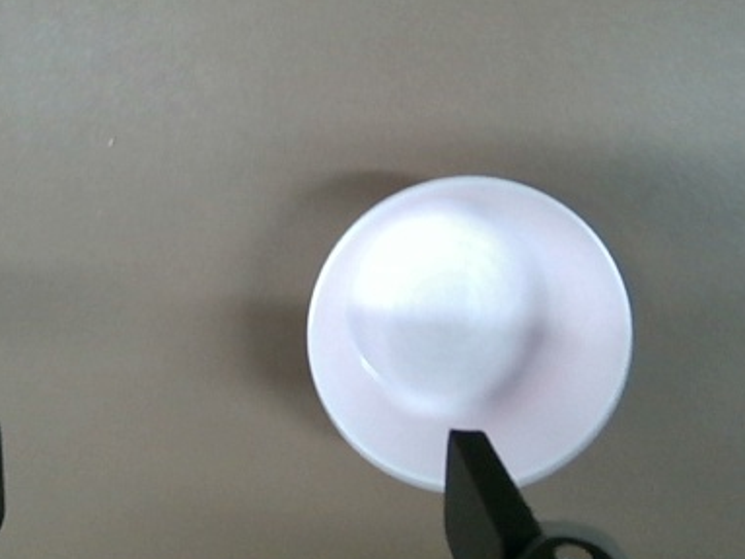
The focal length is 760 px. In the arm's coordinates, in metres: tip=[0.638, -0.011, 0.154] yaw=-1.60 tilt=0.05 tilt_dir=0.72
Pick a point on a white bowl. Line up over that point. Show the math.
White bowl: at (471, 304)
Spot straight below the gripper: (263, 311)
Error right in the picture ≈ 0.088 m
Error up in the picture ≈ 0.005 m
Picture right, in the arm's axes = (cos(yaw), sin(yaw)) = (cos(-1.60), sin(-1.60)) = (-0.029, -1.000)
Picture up, in the arm's axes = (-sin(yaw), cos(yaw)) = (1.000, -0.029)
Move = error right · picture right + error up · picture up = 0.088 · (-0.029, -1.000) + 0.005 · (1.000, -0.029) = (0.002, -0.088) m
New position = tip + move = (0.638, -0.011) + (0.002, -0.088) = (0.640, -0.099) m
Distance to move = √(0.002² + (-0.088)²) = 0.088 m
Lined up already (within 0.02 m)? 0.088 ≥ 0.02, so no
